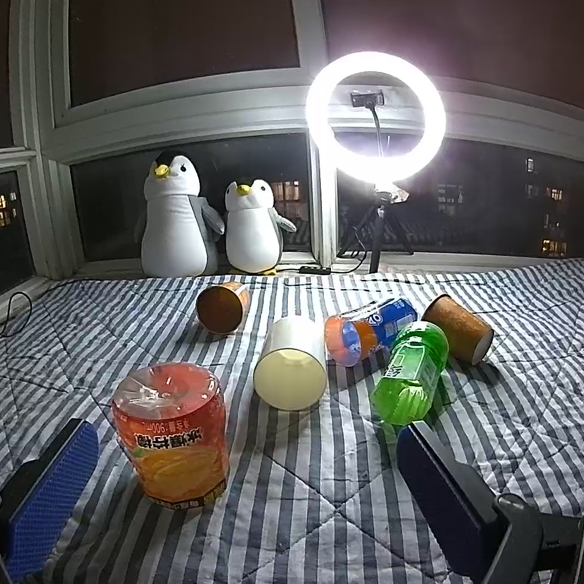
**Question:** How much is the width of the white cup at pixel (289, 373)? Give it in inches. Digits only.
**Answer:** 2.7

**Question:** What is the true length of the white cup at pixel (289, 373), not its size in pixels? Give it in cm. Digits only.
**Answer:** 10.8

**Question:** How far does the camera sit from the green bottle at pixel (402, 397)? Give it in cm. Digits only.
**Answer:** 32.4

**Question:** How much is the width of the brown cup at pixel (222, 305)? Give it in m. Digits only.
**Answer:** 0.080

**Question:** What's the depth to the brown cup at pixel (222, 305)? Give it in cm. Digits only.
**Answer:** 55.6

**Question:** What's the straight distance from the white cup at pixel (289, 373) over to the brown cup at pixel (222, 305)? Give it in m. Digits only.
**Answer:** 0.214

